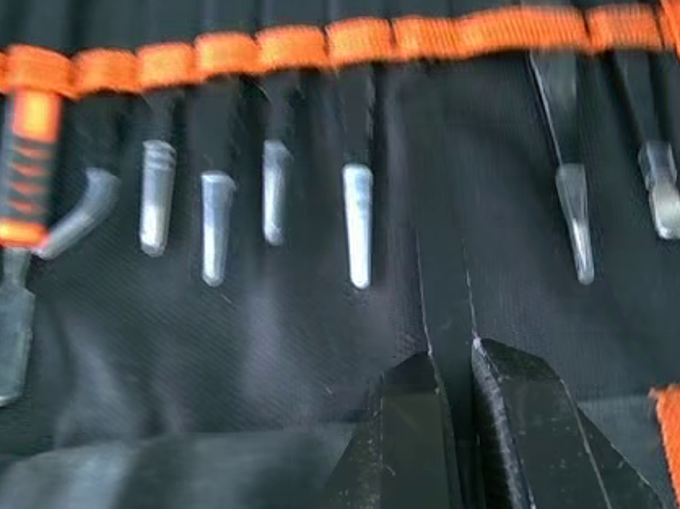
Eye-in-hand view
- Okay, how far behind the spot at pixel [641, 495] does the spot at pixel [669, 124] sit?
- 7.7 centimetres
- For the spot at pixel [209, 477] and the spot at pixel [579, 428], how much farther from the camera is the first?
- 4.2 centimetres
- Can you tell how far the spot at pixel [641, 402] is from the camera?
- 10.5 centimetres
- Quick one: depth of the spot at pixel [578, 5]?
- 14.8 centimetres
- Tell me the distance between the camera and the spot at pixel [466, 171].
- 13.3 centimetres
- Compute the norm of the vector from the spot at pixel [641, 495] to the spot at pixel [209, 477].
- 7.4 centimetres
